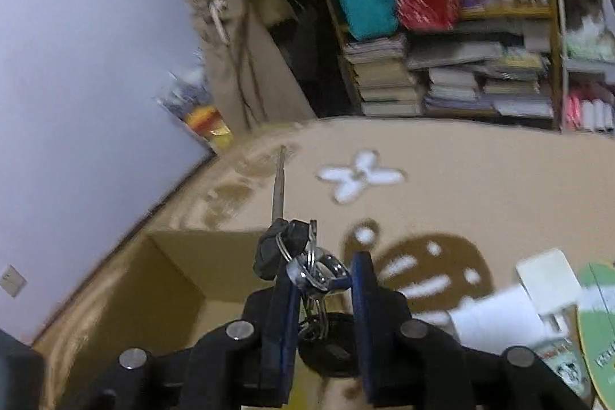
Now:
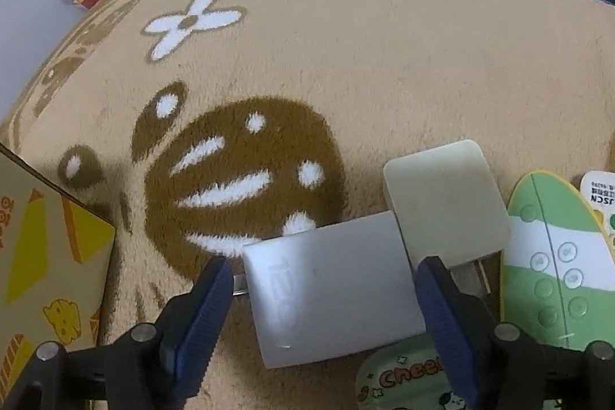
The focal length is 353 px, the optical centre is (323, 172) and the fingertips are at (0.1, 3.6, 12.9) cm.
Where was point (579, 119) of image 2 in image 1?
out of view
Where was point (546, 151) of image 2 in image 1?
[597, 250]
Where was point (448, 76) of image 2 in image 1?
[541, 213]
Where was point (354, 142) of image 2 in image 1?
[493, 256]
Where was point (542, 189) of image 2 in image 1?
[595, 269]
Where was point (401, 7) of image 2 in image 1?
[509, 172]
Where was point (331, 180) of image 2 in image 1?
[484, 278]
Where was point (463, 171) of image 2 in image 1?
[555, 263]
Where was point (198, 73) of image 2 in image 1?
[383, 215]
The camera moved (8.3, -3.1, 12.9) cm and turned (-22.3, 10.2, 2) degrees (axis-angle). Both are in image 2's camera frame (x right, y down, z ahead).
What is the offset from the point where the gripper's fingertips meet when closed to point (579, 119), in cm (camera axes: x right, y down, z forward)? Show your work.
Match in image 1: out of view, so can't triangulate
Estimated depth ≈ 15.8 cm
Right of the camera ≈ 14.4 cm
Down from the camera ≈ -3.0 cm
Offset = (right, down, depth) - fingertips = (14.4, -3.0, 15.8) - (0.1, 3.6, 12.9) = (14.3, -6.6, 2.9) cm
Between the fingers? no
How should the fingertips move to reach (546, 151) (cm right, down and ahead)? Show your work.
Match in image 1: (597, 250)
Lens distortion: too large to triangulate
Estimated depth ≈ 15.4 cm
Right of the camera ≈ 11.4 cm
Down from the camera ≈ -1.1 cm
Offset = (right, down, depth) - fingertips = (11.4, -1.1, 15.4) - (0.1, 3.6, 12.9) = (11.3, -4.7, 2.5) cm
Between the fingers? no
